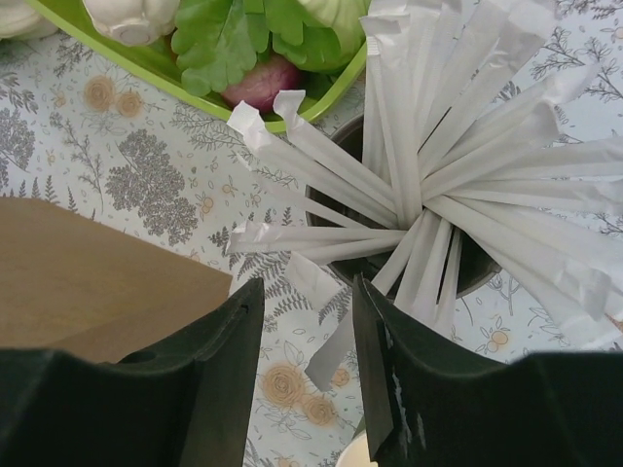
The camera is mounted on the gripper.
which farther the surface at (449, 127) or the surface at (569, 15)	the surface at (569, 15)
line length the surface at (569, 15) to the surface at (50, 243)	46.4 cm
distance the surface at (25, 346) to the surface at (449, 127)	22.7 cm
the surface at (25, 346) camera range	18.1 cm
